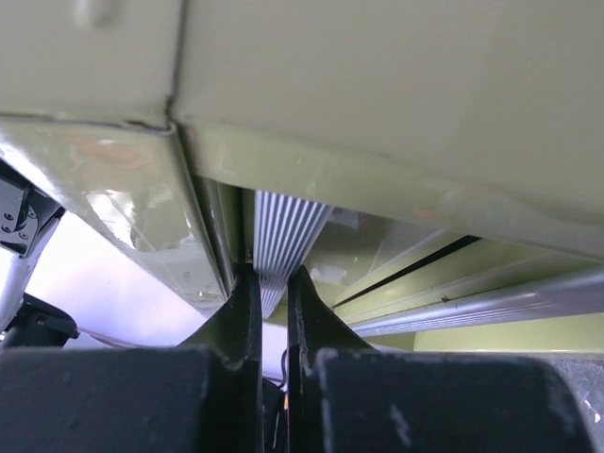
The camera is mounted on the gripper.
estimated 3D distance, point 146,333 to point 348,192 (millimeters): 831
measured depth of point 147,166 (millimeters): 61
point 333,189 depth estimate (millimeters): 62
more distant of point 453,216 / point 146,333: point 146,333
point 410,204 depth value (millimeters): 62
